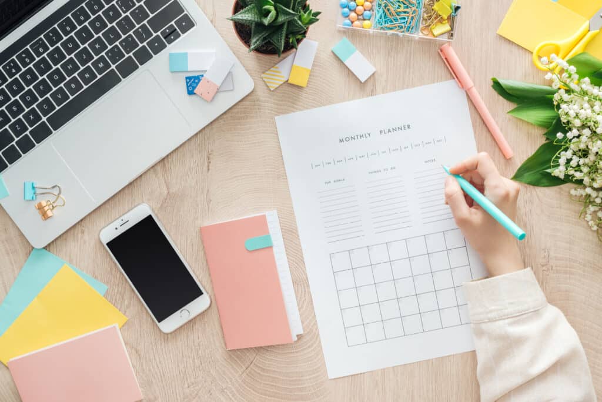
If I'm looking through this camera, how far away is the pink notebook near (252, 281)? 64.3 cm
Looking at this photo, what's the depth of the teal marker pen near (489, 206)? 59.9 cm
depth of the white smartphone 64.3 cm
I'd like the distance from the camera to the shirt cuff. 62.6 cm
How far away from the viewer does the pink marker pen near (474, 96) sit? 63.9 cm
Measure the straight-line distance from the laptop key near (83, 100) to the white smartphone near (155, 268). 19.8 cm
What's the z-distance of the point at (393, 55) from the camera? 64.8 cm
